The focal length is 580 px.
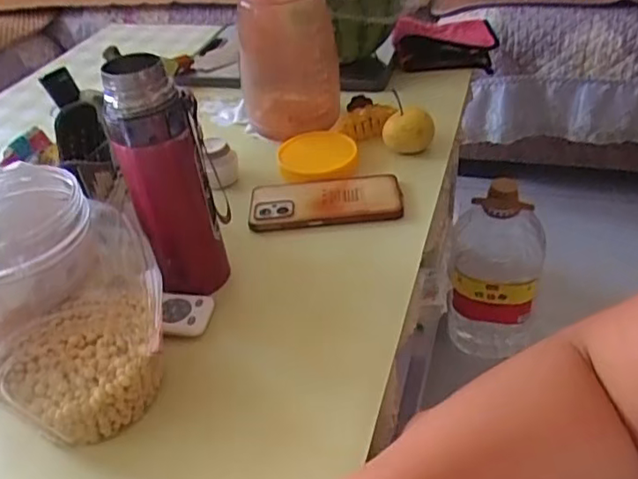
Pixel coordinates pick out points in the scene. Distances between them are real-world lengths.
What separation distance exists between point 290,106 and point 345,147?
122 millimetres

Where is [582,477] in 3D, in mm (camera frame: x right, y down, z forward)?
(143, 129, 313)

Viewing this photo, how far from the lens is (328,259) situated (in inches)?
22.57

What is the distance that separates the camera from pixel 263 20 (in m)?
0.69

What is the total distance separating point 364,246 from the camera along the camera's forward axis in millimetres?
578

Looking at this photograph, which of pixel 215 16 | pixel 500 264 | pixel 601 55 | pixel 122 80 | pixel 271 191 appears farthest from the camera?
pixel 215 16

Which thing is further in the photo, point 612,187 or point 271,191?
point 612,187

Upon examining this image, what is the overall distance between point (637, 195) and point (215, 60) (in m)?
0.97

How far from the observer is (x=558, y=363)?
33.5 cm

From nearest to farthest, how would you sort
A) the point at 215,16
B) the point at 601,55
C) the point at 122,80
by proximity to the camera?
the point at 122,80
the point at 601,55
the point at 215,16

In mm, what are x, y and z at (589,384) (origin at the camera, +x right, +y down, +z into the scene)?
(151, 81, 323)

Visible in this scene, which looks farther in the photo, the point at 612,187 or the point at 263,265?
the point at 612,187

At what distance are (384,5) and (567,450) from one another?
0.65 metres

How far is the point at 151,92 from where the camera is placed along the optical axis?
1.399ft

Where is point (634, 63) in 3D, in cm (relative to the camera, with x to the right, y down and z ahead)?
(64.7, -36.1, 119.1)

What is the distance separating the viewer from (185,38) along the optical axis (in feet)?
3.69

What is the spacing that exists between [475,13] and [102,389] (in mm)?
1160

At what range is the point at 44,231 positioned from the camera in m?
0.33

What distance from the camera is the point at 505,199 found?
0.89 metres

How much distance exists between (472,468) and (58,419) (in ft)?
0.89

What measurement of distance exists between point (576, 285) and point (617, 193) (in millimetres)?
226

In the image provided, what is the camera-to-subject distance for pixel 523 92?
4.184 feet
